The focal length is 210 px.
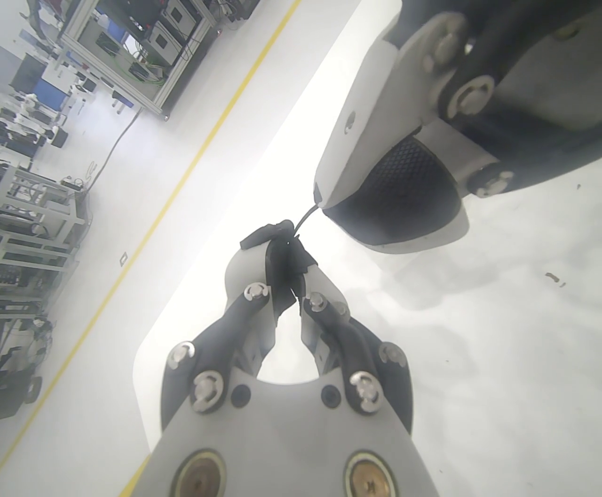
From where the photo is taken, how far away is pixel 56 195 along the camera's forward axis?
3.043 metres

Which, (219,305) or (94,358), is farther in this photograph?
(94,358)

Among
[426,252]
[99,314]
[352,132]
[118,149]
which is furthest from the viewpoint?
[118,149]

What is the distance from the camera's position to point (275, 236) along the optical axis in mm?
129

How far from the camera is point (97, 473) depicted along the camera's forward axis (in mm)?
1417

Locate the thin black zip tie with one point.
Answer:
(304, 217)

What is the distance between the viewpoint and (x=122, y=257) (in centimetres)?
214.7

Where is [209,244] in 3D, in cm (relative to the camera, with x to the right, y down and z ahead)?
(-15.5, -0.3, 40.2)

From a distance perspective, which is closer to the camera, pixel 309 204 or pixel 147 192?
pixel 309 204

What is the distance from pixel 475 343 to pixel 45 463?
3.331 m

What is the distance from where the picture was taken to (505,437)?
14.9 centimetres

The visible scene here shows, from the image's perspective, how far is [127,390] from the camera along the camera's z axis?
1500mm

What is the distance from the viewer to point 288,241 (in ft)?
0.434

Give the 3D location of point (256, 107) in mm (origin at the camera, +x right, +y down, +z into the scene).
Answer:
(-260, -1101, 1655)

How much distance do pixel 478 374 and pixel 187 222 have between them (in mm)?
1850

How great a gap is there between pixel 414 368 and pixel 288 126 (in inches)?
15.39

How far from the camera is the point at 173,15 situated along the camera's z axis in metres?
2.130

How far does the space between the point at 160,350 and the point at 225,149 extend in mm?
1686
